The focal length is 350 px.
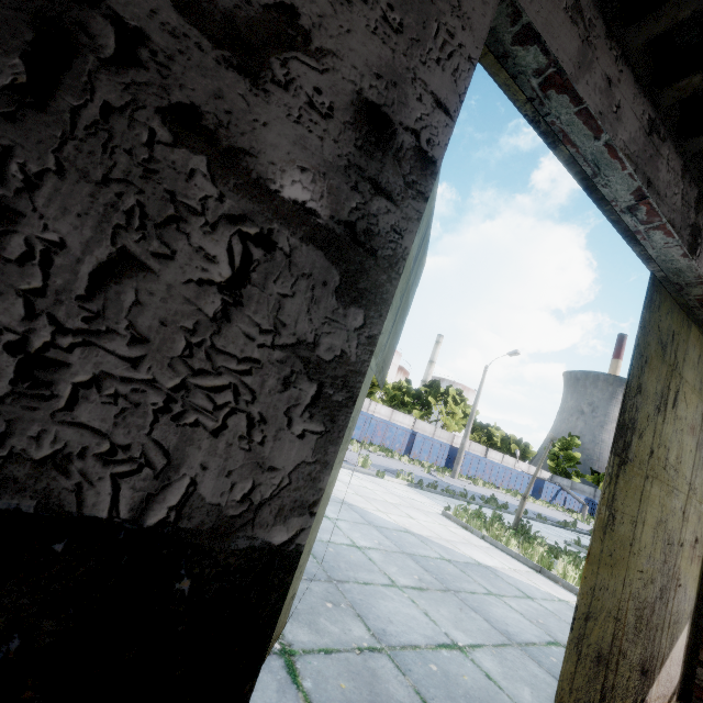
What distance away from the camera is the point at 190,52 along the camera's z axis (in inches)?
40.7

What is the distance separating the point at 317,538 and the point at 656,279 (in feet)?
16.5

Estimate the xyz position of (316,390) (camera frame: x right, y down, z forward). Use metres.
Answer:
(-0.12, 0.14, 1.27)

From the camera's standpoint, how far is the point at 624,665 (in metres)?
3.18

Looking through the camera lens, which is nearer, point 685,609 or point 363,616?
point 363,616

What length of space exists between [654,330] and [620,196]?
1431mm

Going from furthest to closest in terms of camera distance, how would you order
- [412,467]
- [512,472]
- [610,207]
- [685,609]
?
[512,472] > [412,467] > [685,609] > [610,207]

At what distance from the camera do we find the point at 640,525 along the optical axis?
10.7ft

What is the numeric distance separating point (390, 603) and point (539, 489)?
39.4 metres

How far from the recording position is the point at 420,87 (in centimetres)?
146

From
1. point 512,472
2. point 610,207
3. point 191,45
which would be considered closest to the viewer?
point 191,45

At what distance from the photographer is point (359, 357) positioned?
1.35 m

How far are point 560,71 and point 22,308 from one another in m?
2.72

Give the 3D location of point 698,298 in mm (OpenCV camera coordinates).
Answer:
(3368, -518, 3416)

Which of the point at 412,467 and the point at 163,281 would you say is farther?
the point at 412,467

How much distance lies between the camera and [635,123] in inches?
94.3

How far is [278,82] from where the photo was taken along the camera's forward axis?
1165mm

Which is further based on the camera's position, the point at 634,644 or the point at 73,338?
the point at 634,644

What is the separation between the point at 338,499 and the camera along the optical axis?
7.68 m

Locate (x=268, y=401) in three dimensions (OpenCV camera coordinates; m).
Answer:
(-0.28, 0.17, 1.18)

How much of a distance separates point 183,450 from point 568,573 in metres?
9.49

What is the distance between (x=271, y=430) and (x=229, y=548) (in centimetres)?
39

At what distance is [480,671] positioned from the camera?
327 centimetres
